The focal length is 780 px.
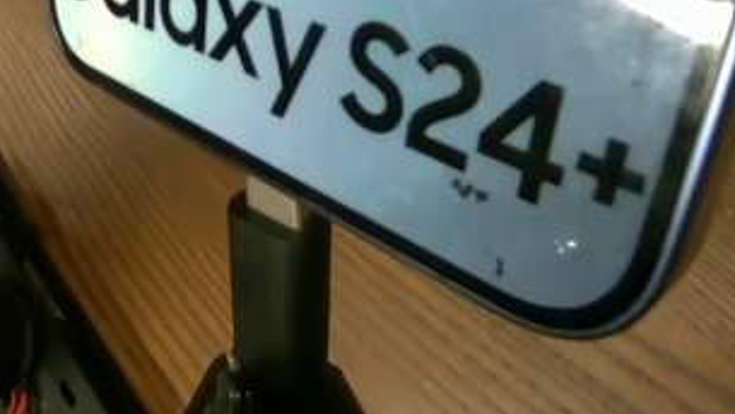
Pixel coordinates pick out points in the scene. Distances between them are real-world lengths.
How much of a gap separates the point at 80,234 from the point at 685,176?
1.381 ft

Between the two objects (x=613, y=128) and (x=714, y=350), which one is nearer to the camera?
(x=613, y=128)

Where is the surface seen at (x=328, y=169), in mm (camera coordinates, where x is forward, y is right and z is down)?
(67, -3, -3)

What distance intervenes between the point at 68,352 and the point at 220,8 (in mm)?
356

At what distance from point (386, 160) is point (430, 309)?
262 mm

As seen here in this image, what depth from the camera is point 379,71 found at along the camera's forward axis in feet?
0.200

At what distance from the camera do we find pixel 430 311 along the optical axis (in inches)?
12.60

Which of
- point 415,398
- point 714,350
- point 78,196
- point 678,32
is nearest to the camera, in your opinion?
point 678,32

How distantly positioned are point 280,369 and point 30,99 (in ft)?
1.428

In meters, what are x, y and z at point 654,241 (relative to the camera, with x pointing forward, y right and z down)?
(0.053, 0.018, 0.002)

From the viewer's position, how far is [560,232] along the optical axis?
0.056m

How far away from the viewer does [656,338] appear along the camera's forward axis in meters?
0.278

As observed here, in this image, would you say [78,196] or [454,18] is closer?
[454,18]

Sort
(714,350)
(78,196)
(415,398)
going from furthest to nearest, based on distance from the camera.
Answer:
(78,196) → (415,398) → (714,350)

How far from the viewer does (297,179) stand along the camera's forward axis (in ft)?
0.229

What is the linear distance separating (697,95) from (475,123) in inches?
0.59

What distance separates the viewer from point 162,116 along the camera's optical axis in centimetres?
7.9

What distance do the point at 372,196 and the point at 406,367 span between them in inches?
10.49

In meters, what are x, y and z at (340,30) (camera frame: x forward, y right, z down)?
(0.062, -0.002, -0.014)

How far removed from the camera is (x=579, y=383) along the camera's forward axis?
11.40 inches

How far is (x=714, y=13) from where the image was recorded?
4.7cm

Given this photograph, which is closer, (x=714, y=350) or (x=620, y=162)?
(x=620, y=162)

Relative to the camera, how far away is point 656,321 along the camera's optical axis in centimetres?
27.8
